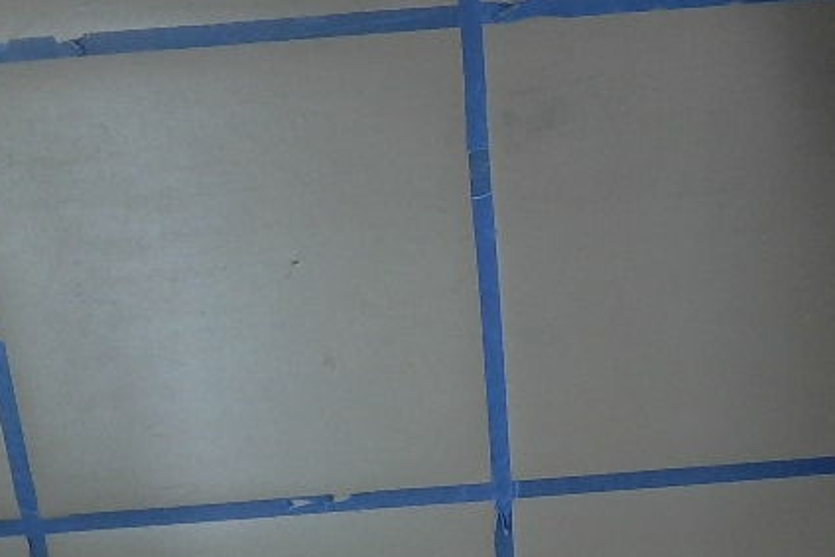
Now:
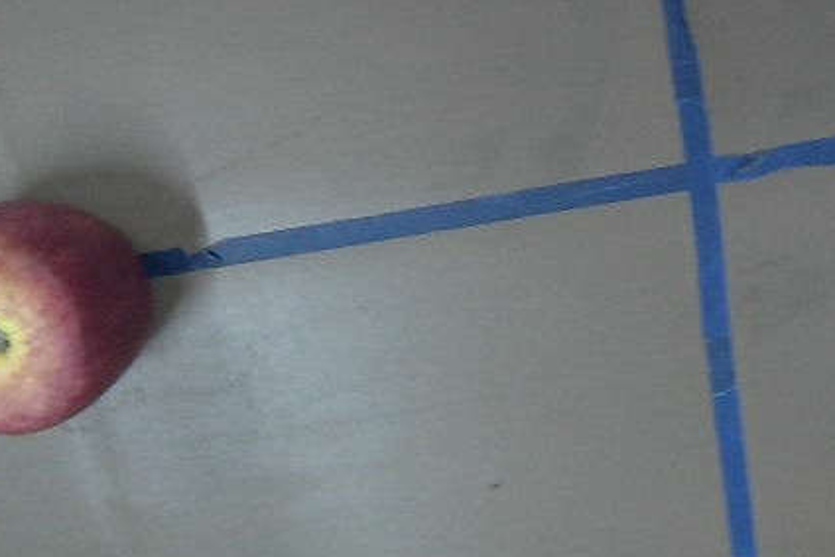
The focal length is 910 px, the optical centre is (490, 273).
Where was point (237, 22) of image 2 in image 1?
out of view
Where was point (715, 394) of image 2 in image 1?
[475, 199]
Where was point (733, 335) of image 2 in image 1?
[491, 150]
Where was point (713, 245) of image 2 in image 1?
[477, 74]
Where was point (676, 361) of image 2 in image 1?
[445, 168]
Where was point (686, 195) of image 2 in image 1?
[457, 31]
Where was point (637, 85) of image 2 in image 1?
out of view
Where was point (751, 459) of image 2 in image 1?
[502, 256]
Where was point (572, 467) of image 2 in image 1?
[359, 251]
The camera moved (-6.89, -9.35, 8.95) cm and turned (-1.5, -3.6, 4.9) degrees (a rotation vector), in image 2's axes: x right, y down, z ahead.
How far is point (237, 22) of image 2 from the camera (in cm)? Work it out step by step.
Match in image 1: out of view, so can't triangulate
Depth ≈ 31.2 cm
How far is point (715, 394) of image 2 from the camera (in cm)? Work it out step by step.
Match in image 1: (475, 199)
Lens distortion: small
Without the rotation = (475, 199) rotated by (1.5, 3.6, -4.9) degrees = (525, 174)
Parallax in y = 174 - 394 = -220 px
Pixels from centre = 174 - 273 = -99 px
Depth = (focal length · move down - pixels from centre · move ahead) / parallax = (910 · (-9.35) - (-99) · 8.95) / (-220) = (-8508.5 - (-886.05)) / (-220) = -7622.45 / (-220) = 34.6 cm
